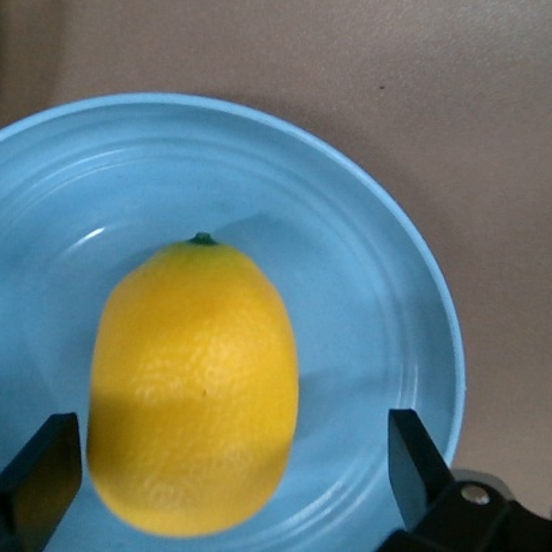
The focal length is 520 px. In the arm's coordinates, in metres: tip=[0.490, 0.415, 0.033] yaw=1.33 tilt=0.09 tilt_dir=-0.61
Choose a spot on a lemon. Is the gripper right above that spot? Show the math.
Lemon: at (193, 389)
Spot straight below the gripper: (234, 420)
Gap right in the picture ≈ -0.008 m
Gap up in the picture ≈ 0.025 m
Picture right, in the arm's axes = (cos(yaw), sin(yaw)) = (cos(1.33), sin(1.33)) = (0.238, 0.971)
Picture up, in the arm's axes = (-sin(yaw), cos(yaw)) = (-0.971, 0.238)
Move = gap right × picture right + gap up × picture up = -0.008 × (0.238, 0.971) + 0.025 × (-0.971, 0.238) = (-0.026, -0.002) m
Target = tip + move = (0.490, 0.415) + (-0.026, -0.002) = (0.464, 0.413) m
Distance to move = √((-0.026)² + (-0.002)²) = 0.026 m
Lined up (within 0.02 m)? 0.026 ≥ 0.02, so no
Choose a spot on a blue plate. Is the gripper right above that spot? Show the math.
Blue plate: at (374, 255)
Spot straight below the gripper: (234, 420)
Gap right in the picture ≈ 0.045 m
Gap up in the picture ≈ 0.049 m
Picture right, in the arm's axes = (cos(yaw), sin(yaw)) = (cos(1.33), sin(1.33)) = (0.238, 0.971)
Picture up, in the arm's axes = (-sin(yaw), cos(yaw)) = (-0.971, 0.238)
Move = gap right × picture right + gap up × picture up = 0.045 × (0.238, 0.971) + 0.049 × (-0.971, 0.238) = (-0.037, 0.055) m
Target = tip + move = (0.490, 0.415) + (-0.037, 0.055) = (0.453, 0.470) m
Distance to move = √((-0.037)² + 0.055²) = 0.066 m
Lined up (within 0.02 m)? 0.066 ≥ 0.02, so no
